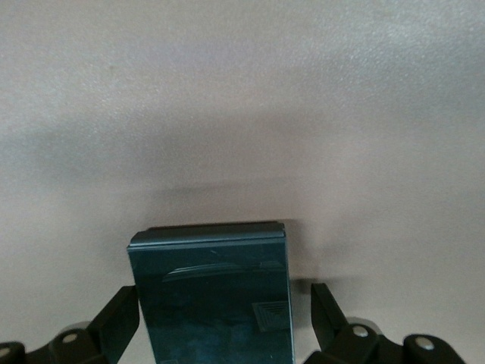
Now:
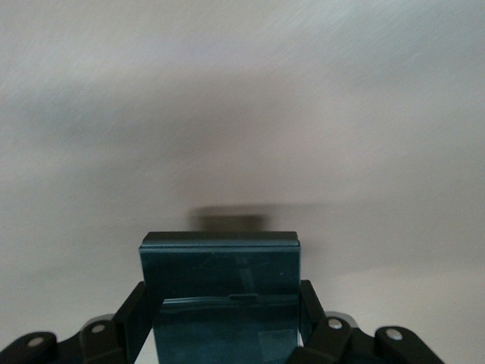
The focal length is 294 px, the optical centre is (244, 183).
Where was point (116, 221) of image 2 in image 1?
[230, 176]
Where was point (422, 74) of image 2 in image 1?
out of view
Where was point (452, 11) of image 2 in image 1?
out of view
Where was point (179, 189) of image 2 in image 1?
[322, 131]
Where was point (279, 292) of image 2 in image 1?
moved
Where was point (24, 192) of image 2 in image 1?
[117, 134]
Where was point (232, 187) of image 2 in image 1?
[393, 128]
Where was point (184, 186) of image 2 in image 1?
[329, 126]
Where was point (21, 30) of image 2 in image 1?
out of view
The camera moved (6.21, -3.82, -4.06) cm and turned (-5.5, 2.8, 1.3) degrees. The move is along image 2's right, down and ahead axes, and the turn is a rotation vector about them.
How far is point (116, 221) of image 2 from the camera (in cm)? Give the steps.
Same point in image 1: (230, 176)
Lens distortion: small
Corrected for the turn = (230, 176) rotated by (5.5, -2.8, -1.3) degrees = (215, 148)
Parallax in x = 215 − 116 = 99 px
Pixels from centre = 215 − 244 = -29 px
Depth = (focal length × move right − pixels from centre × move ahead) / parallax = (294 × 6.21 − (-29) × (-4.06)) / 99 = (1825.74 − 117.74) / 99 = 1708 / 99 = 17.3 cm
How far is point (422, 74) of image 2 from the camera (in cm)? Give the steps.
Same point in image 1: out of view, so can't triangulate
Depth ≈ 13.8 cm
